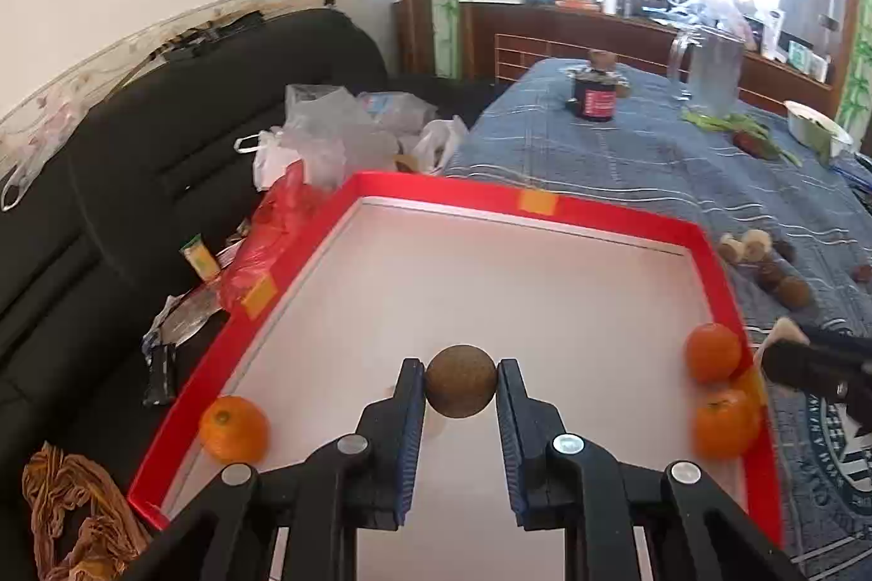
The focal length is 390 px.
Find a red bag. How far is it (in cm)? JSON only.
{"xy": [289, 202], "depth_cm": 59.8}
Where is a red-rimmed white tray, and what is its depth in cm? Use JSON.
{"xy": [592, 293], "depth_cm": 22.8}
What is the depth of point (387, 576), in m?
0.11
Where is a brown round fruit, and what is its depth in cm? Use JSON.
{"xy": [462, 373], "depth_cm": 11.0}
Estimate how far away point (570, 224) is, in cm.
26.8
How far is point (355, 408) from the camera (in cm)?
16.5
